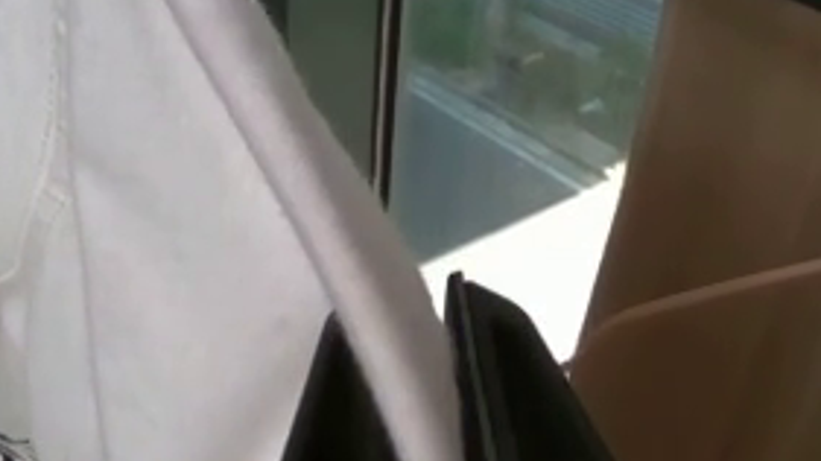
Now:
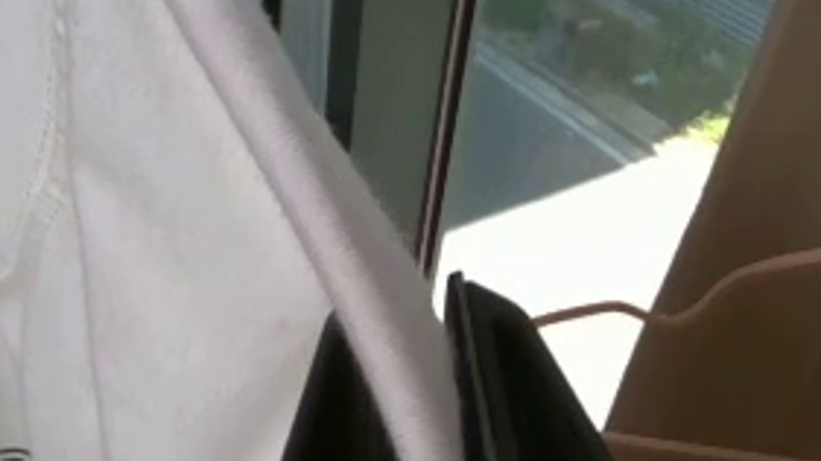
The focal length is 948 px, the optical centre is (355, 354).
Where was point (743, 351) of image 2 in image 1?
[667, 381]
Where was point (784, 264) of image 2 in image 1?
[693, 296]
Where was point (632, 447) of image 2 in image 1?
out of view
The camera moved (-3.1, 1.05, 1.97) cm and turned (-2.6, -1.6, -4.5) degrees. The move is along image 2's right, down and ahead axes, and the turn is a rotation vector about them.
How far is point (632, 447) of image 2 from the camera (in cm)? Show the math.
Same point in image 1: out of view, so can't triangulate
Depth: about 84.0 cm
